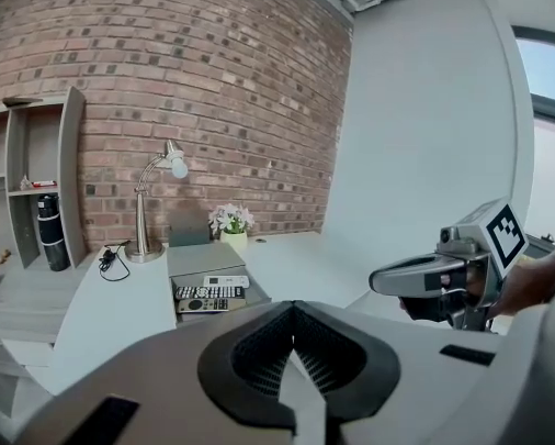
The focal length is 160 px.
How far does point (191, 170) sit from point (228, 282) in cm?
49.7

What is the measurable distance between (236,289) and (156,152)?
23.79 inches

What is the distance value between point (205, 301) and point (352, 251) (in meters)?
0.86

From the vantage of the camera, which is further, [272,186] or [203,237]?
[272,186]

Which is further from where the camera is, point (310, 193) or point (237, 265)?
point (310, 193)

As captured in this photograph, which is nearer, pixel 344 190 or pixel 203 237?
pixel 203 237

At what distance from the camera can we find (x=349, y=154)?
40.91 inches

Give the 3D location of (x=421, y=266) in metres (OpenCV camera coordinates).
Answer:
(0.159, 0.049, 0.143)

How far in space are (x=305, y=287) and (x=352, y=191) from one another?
30.45 inches

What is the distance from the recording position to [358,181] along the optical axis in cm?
100.5

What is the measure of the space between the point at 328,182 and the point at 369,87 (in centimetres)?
75.7

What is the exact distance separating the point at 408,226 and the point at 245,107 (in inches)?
41.24

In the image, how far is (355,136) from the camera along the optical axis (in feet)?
3.24

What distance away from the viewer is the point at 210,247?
24.18 inches

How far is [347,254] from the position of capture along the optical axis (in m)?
0.89

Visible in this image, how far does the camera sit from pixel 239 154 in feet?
2.48

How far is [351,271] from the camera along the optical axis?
69.8cm

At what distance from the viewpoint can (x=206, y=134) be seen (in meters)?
0.64

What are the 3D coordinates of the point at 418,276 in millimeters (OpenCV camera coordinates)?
(146, 57, 134)

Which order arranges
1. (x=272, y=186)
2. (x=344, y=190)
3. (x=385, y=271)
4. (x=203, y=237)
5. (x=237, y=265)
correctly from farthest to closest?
(x=344, y=190) → (x=272, y=186) → (x=203, y=237) → (x=237, y=265) → (x=385, y=271)

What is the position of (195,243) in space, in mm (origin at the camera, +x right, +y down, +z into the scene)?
(-326, 83, 628)

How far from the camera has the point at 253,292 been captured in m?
0.46

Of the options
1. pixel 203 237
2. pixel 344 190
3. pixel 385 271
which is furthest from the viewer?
pixel 344 190
